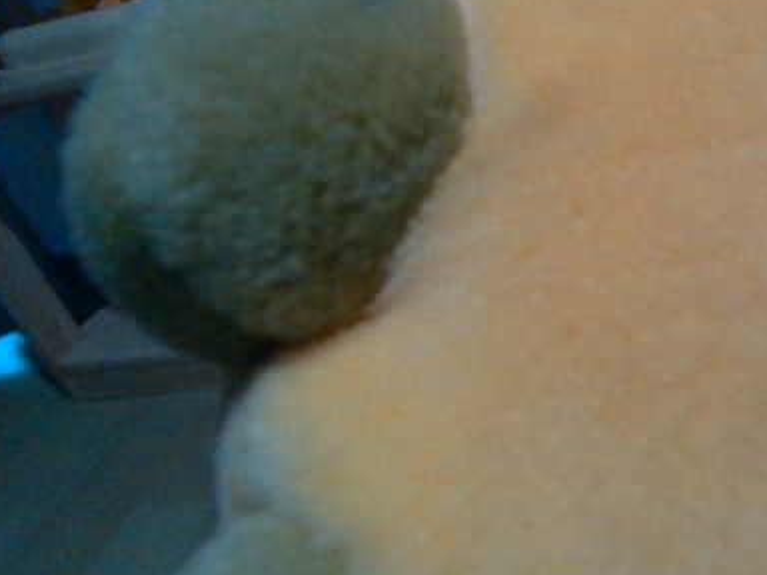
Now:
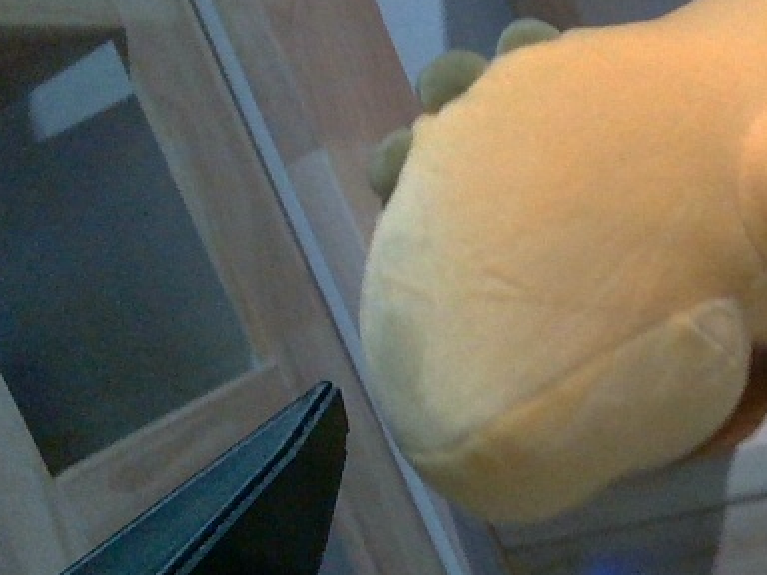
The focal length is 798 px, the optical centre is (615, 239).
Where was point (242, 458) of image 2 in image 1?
on the gripper
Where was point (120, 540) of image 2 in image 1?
on the gripper
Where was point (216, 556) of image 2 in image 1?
on the gripper
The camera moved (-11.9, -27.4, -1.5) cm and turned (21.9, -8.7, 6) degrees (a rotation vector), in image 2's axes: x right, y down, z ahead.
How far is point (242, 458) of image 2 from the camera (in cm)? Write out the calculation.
Match in image 1: it moves with the camera, so can't triangulate
Depth by eye ≈ 8.3 cm
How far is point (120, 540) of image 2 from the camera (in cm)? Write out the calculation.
Match in image 1: it moves with the camera, so can't triangulate
Depth by eye ≈ 7.1 cm
